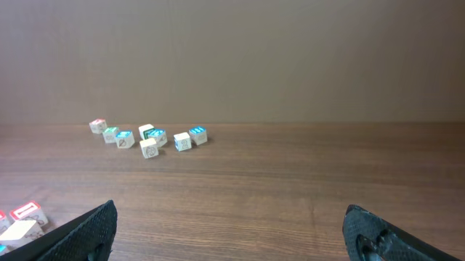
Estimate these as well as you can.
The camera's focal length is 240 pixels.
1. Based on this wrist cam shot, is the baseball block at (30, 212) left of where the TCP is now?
yes
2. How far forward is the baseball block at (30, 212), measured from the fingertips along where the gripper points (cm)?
approx. 17.8cm
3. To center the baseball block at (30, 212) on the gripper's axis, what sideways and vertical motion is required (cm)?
left 28.4cm and down 17.3cm
